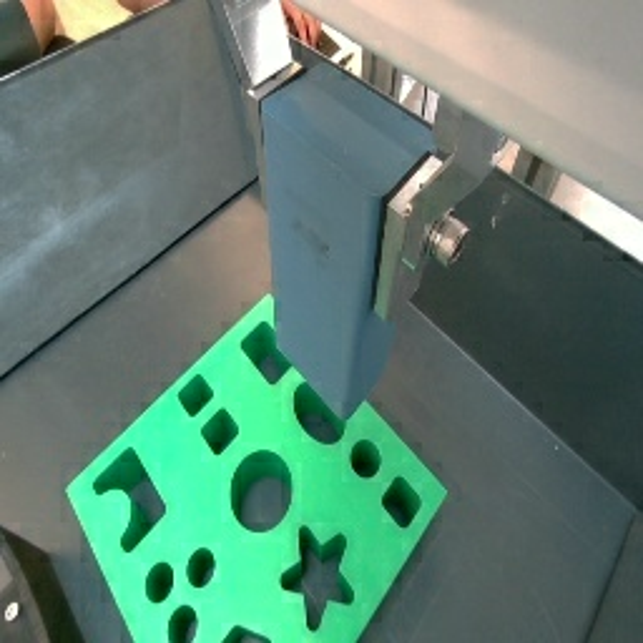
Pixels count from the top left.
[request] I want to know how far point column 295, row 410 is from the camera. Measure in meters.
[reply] 0.382 meters.
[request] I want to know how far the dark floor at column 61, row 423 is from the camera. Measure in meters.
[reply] 0.410 meters.
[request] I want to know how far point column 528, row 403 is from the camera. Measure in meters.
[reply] 0.411 meters.
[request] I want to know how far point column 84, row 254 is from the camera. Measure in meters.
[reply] 0.473 meters.
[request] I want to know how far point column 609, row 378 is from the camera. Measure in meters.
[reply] 0.341 meters.
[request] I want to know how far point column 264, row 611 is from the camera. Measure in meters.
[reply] 0.288 meters.
